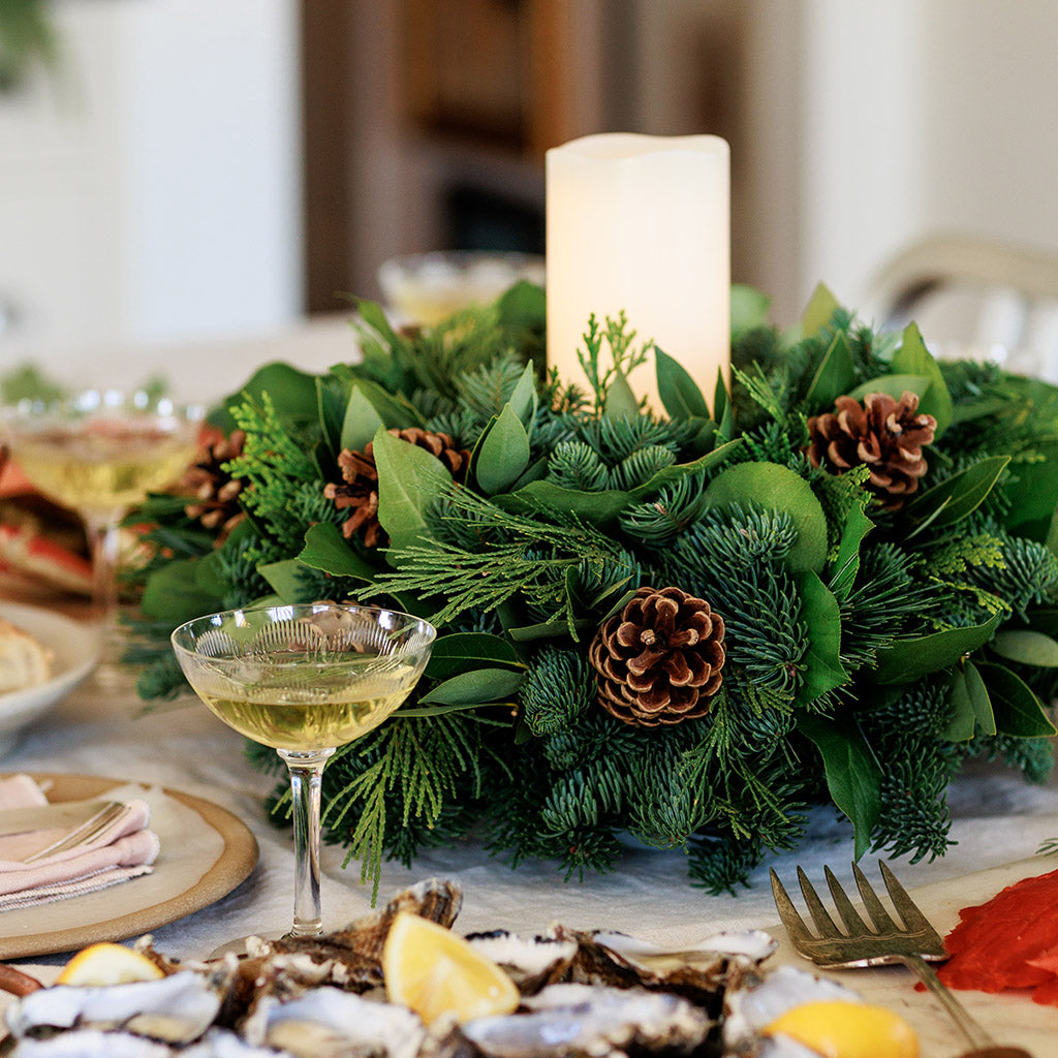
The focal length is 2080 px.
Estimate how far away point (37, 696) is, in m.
0.968
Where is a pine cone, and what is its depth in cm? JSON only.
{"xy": [368, 480], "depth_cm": 86.6}
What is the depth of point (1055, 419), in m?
0.933
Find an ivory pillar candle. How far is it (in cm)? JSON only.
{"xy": [642, 250], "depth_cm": 89.4}
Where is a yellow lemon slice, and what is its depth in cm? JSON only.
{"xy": [442, 972], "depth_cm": 66.4}
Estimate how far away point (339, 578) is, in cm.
86.8
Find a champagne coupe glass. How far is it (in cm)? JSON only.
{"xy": [303, 697], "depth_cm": 75.0}
